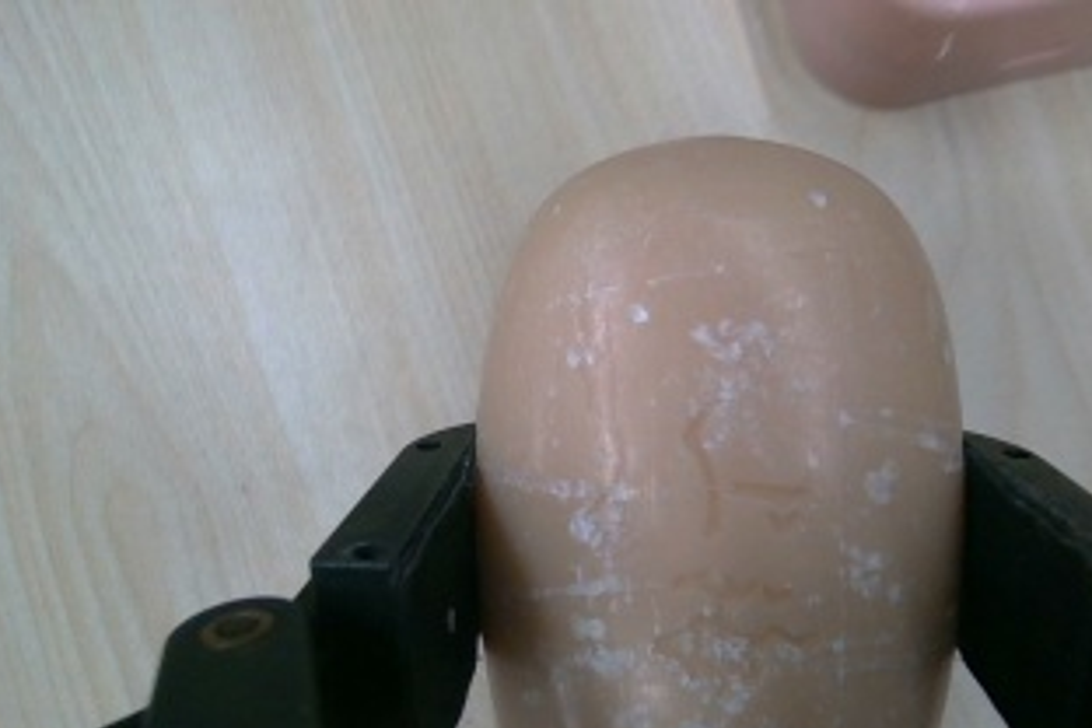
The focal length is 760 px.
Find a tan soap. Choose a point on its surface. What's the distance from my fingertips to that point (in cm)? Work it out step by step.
Where the fingertips would meet: at (695, 463), depth ≈ 11.2 cm
Tan soap: at (722, 411), depth ≈ 7.1 cm
Forward = object depth − fingertip depth = 7.1 − 11.2 = -4.1 cm
Right of the fingertips ≈ -0.1 cm
Down from the fingertips ≈ -0.7 cm
Straight-line distance = √(forward² + right² + down²) = √((-4.1)² + (-0.1)² + (-0.7)²) = 4.2 cm
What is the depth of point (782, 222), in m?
0.075
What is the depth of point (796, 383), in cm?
7.2
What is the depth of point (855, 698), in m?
0.073
